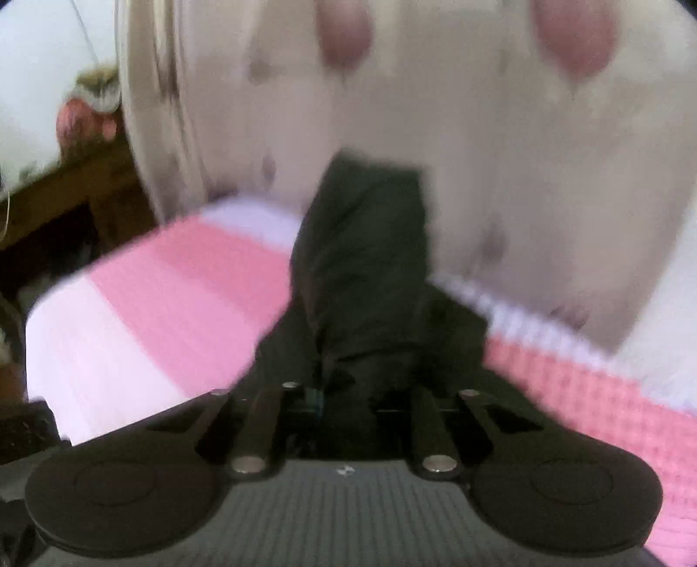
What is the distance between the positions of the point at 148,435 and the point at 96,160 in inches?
46.46

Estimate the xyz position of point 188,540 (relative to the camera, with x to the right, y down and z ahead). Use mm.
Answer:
(-24, 37, 35)

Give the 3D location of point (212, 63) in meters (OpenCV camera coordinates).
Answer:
(-0.277, -0.486, 0.521)

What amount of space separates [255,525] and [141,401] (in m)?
0.310

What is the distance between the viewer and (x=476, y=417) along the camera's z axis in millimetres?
71

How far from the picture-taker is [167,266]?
1.562 feet

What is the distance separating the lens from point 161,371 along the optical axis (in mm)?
308

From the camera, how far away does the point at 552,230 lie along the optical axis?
0.308m

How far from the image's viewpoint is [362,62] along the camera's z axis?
1.080ft

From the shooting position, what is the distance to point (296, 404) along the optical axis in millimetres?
86

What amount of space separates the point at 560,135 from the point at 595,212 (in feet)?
0.285

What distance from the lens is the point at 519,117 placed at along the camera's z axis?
0.264m

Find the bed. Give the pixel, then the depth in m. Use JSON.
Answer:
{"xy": [174, 279], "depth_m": 0.447}

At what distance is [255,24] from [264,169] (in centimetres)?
32.5

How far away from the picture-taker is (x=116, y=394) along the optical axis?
280 millimetres

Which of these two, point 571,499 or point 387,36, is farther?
point 387,36

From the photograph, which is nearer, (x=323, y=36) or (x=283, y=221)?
(x=323, y=36)

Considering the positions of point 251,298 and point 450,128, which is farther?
point 251,298

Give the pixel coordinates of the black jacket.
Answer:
(361, 271)
